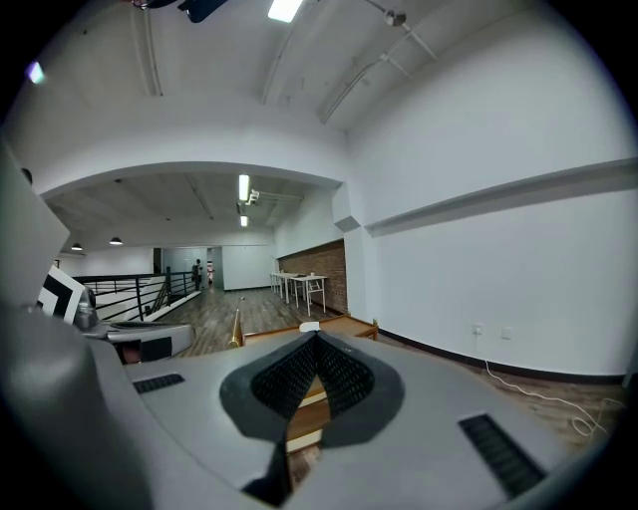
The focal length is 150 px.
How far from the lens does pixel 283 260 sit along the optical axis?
243.22 inches

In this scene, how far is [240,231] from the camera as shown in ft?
19.200

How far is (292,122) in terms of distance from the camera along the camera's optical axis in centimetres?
160.9

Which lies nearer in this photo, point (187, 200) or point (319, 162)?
point (319, 162)

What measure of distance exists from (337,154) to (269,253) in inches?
205.19

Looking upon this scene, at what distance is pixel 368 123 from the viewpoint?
1591 mm

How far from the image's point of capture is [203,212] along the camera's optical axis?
15.874 feet

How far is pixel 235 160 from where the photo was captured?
1.318 meters

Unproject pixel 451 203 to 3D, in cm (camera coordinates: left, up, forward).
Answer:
(-119.6, 49.8, 104.5)

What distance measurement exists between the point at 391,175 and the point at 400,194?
0.857ft

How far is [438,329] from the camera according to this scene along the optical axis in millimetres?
1179

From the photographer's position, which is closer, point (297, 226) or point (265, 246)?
point (297, 226)

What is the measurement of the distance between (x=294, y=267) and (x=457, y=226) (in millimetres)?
4410

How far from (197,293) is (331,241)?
18.796 feet

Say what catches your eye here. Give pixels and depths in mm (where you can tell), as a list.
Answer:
- slipper (309,325): 766 mm
- black railing (130,292)

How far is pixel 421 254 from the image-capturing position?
1.368 meters

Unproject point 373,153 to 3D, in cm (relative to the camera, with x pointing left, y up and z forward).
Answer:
(-70.5, 133.2, 161.5)

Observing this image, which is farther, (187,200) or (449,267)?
(187,200)
